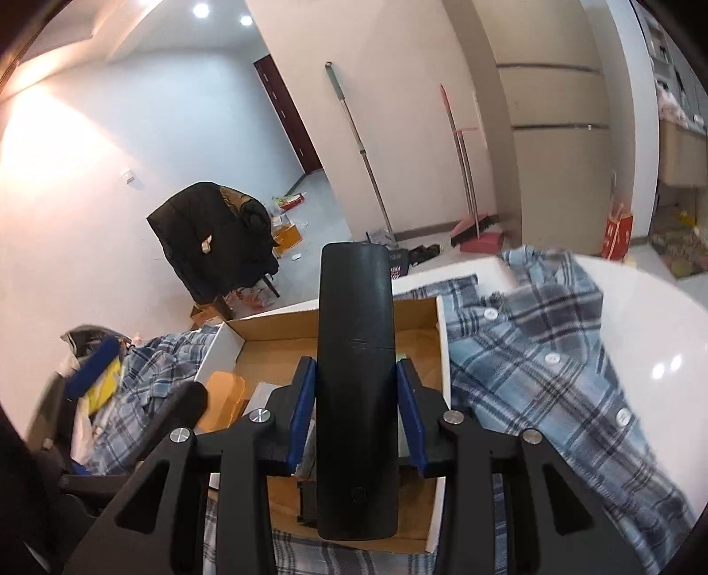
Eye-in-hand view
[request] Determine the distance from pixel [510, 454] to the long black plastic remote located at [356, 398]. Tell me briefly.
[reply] The distance is about 6.5 cm.
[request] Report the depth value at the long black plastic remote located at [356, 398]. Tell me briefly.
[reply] About 10.7 cm.
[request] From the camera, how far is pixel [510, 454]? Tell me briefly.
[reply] Pixel [510, 454] sits about 6.2 cm away.
